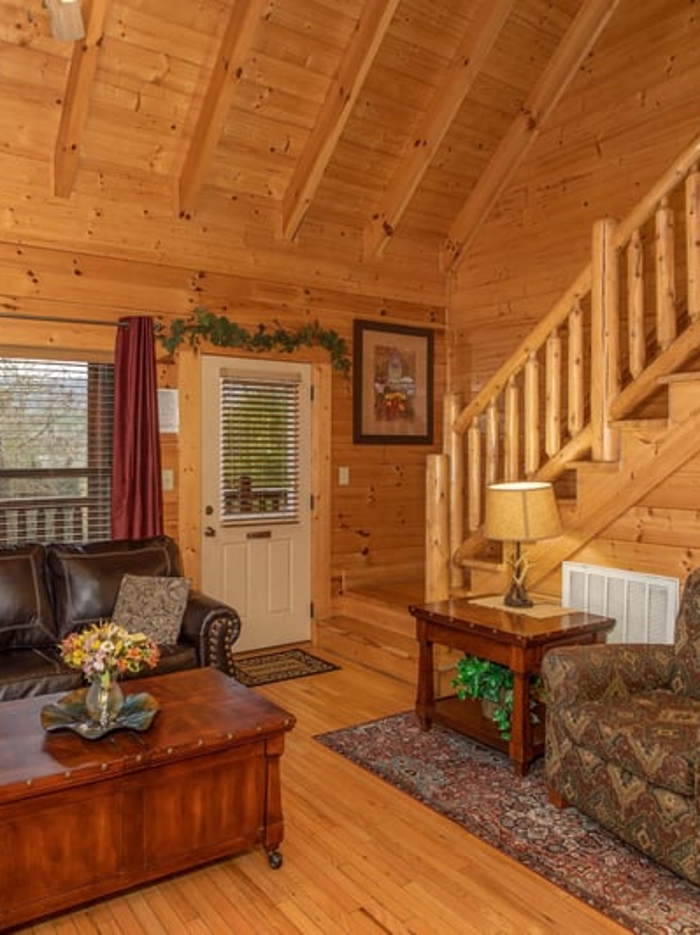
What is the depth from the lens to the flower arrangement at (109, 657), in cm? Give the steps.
Opposite edges: (68, 666), (151, 637)
Real span across the line of sight ≈ 29.5 cm
Span in the image = √((151 - 68)² + (666 - 637)²) = 88 px
Focal length ≈ 740 px
Depth = focal length × real span / span in the image = 740 × 29.5 / 88 = 248.1 cm
